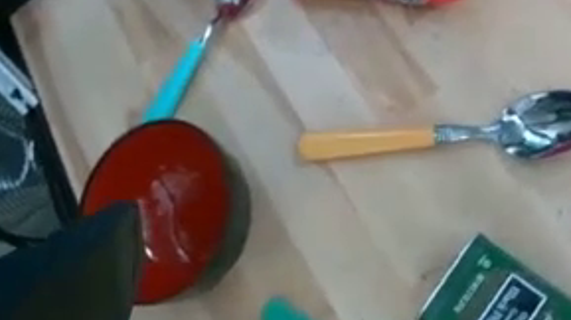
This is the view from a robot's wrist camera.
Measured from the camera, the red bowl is forty-two centimetres away.
